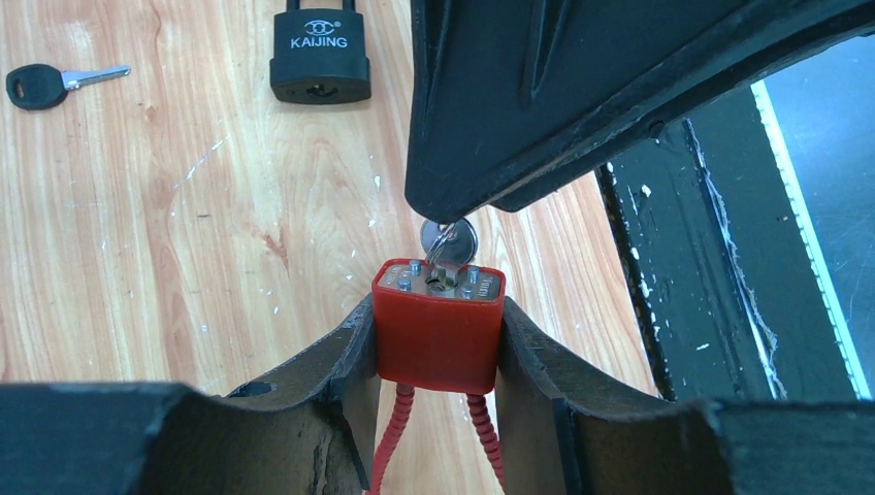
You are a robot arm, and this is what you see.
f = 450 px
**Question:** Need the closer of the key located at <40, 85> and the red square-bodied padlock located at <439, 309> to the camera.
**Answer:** the red square-bodied padlock

